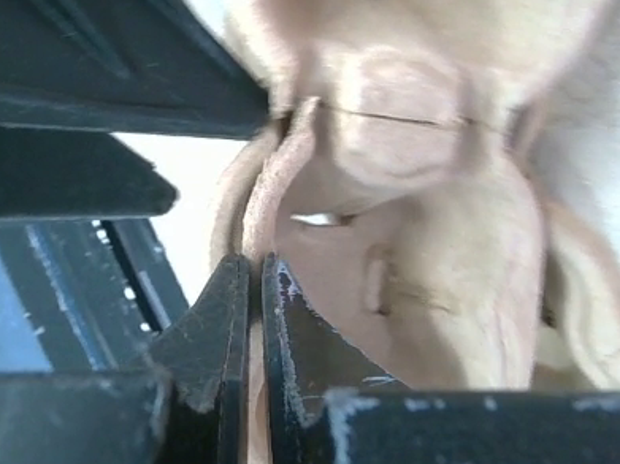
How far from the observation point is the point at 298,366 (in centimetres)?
8.2

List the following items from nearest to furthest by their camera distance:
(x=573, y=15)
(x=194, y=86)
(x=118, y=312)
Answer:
(x=194, y=86) → (x=573, y=15) → (x=118, y=312)

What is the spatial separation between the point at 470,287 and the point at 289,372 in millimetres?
135

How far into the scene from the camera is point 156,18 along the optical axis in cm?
14.3

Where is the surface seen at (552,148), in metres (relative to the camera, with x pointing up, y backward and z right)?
(0.033, -0.249, 0.094)

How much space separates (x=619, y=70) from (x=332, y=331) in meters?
0.186

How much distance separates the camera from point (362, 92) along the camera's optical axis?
15.6cm

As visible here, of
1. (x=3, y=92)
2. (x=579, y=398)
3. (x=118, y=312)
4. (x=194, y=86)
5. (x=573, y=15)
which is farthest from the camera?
(x=118, y=312)

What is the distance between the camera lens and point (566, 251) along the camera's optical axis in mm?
203

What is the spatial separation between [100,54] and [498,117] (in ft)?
0.368

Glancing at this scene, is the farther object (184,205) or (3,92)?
(184,205)

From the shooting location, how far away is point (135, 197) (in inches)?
8.74

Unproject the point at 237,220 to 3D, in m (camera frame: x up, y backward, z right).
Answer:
(0.003, -0.156, -0.018)

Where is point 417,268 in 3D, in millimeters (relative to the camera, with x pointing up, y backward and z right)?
(-12, -209, 35)

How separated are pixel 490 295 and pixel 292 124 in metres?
0.089

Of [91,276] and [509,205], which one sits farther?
[91,276]

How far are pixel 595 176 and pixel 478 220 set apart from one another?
0.248ft

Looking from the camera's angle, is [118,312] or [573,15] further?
[118,312]

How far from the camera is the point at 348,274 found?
20.1 centimetres

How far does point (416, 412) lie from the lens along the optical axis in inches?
1.33

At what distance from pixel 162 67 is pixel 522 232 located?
117 mm

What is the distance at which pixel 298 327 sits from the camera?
98 mm

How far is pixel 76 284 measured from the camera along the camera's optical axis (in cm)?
41.3
